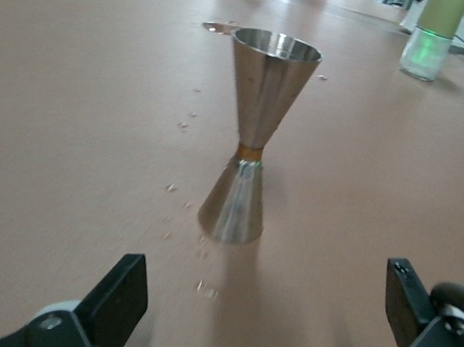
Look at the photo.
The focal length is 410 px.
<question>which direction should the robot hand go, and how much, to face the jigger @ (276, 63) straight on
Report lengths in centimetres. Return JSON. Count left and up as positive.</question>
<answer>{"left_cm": -0.2, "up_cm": 8.8}</answer>
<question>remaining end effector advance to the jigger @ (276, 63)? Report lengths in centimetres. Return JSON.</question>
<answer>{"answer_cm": 3.9}</answer>
